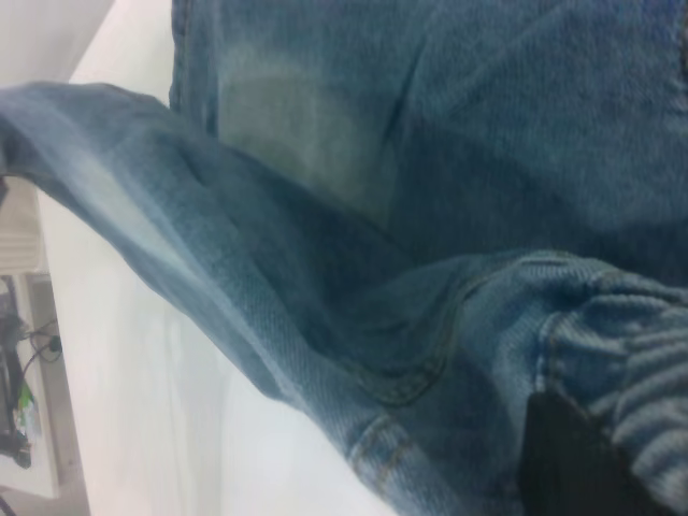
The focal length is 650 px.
Does the surface at (x=416, y=34) fall at a range of less than 40 cm from the camera? Answer yes or no. yes
Does the surface at (x=378, y=216) fall at a range of less than 20 cm from the camera? Answer yes or no. no
Does the surface at (x=115, y=284) fall at a range of less than 30 cm from the camera? Answer yes or no. no
Does the surface at (x=369, y=45) fall at a range of less than 50 cm from the camera? Answer yes or no. yes
Does the surface at (x=138, y=446) fall at a range of less than 30 cm from the camera? Answer yes or no. no
Does the surface at (x=142, y=359) fall at a range of less than 30 cm from the camera? Answer yes or no. no
Would you say the surface at (x=277, y=124) lies more than 80 cm from where the camera is? Answer yes or no. no
